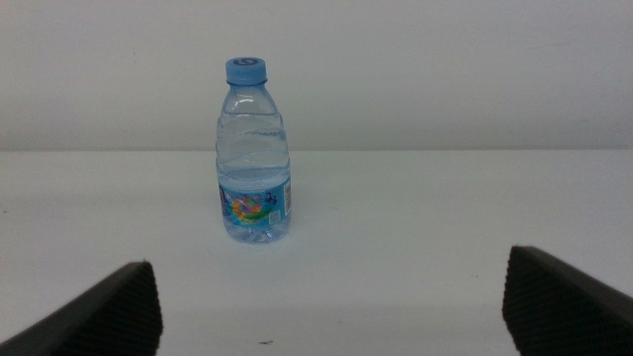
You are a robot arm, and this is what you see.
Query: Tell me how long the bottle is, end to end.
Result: It's about 16.1 centimeters long.
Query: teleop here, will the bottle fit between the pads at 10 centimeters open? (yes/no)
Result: Yes
